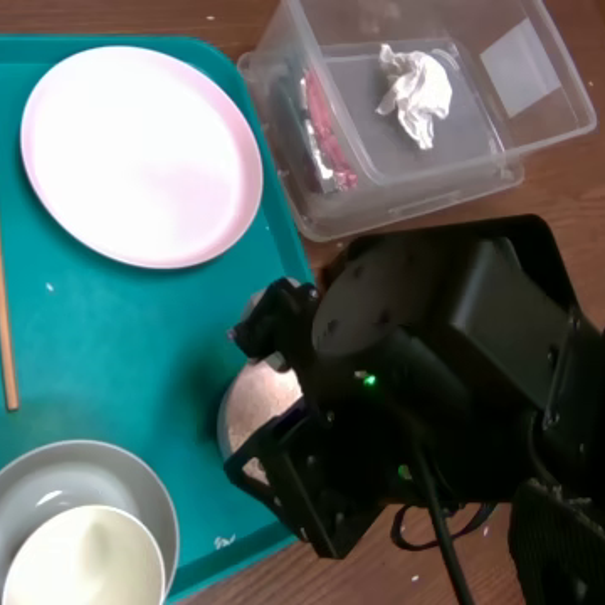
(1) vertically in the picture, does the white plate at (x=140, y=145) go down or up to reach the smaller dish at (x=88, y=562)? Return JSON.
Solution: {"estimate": "down"}
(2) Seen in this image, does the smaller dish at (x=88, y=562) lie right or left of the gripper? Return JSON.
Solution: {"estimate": "left"}
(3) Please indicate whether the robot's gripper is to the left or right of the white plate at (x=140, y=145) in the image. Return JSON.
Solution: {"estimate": "right"}
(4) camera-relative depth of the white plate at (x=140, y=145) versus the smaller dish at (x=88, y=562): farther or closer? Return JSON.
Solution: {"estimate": "farther"}
